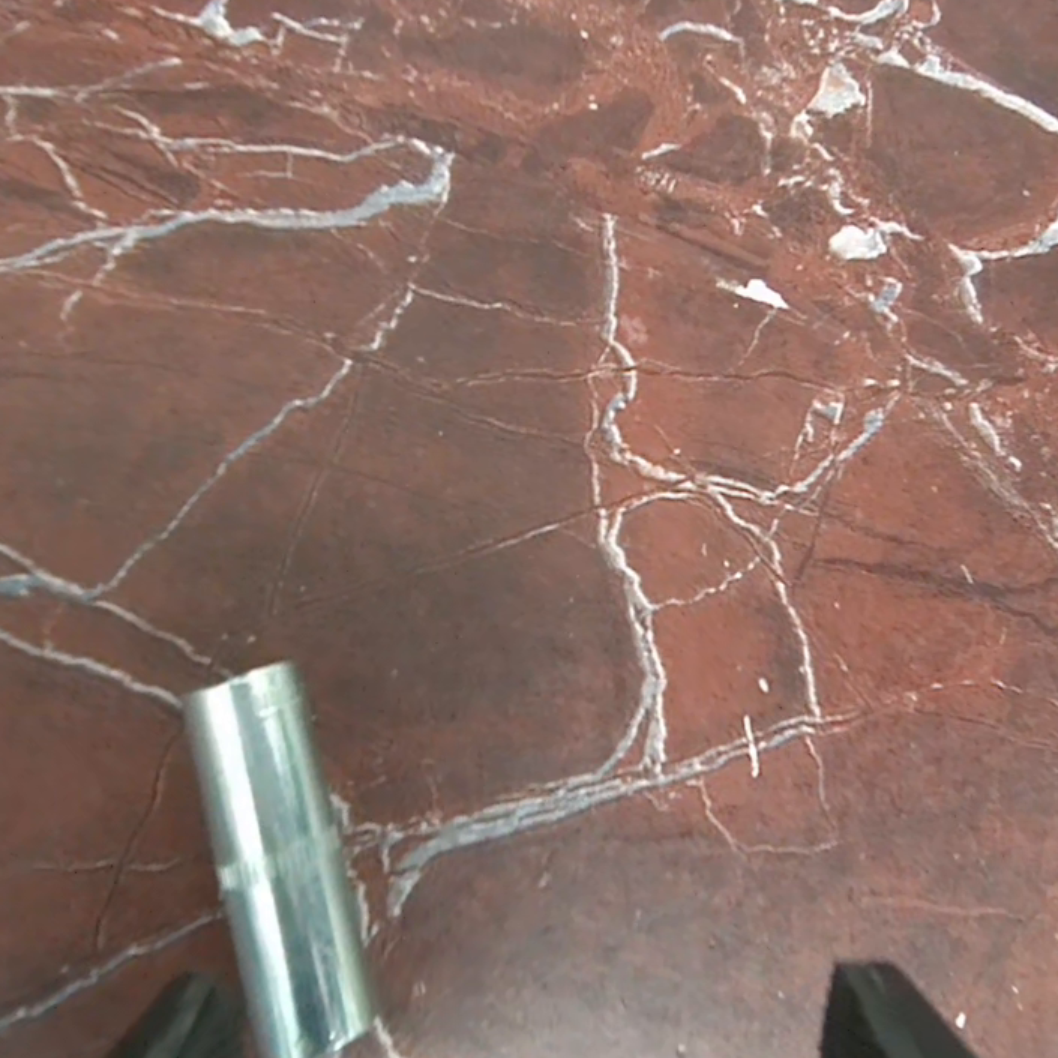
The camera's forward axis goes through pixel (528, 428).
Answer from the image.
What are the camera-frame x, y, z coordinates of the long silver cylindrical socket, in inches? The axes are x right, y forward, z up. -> (-1.4, 5.4, -1.9)
